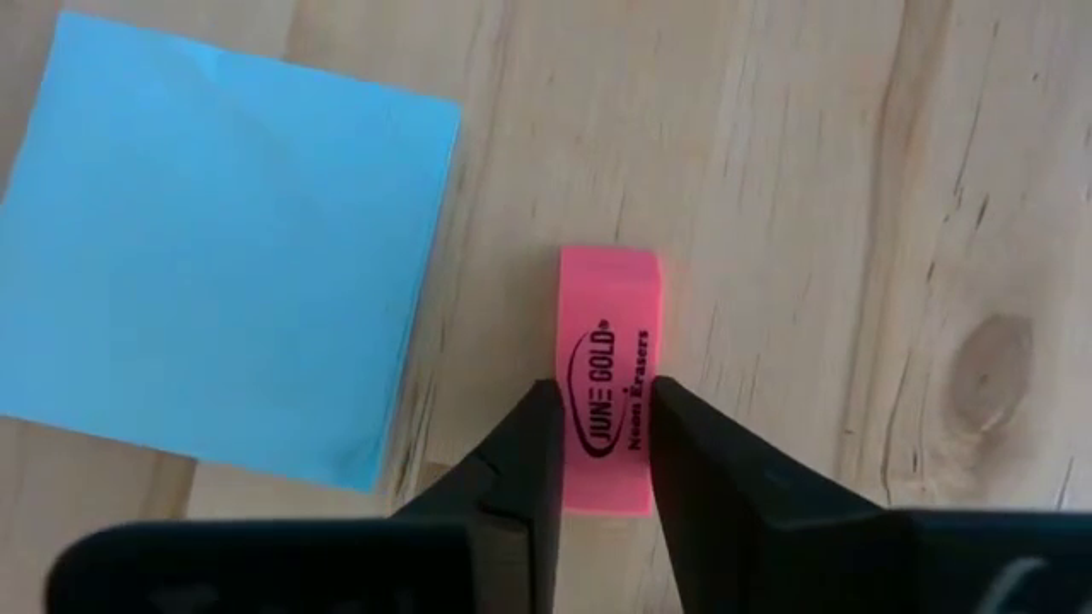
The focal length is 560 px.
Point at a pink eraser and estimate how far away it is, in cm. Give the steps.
Position in the image: (609, 299)
Endpoints: (601, 514), (612, 248)
Span in pixels = sqrt((612 - 601)^2 + (514 - 248)^2) = 266 px
Real span: about 4.3 cm
Depth = focal length * real span / span in pixels = 560 * 4.3 / 266 = 9.1 cm
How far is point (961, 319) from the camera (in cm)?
9.6
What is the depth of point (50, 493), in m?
0.089
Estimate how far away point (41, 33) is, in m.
0.086
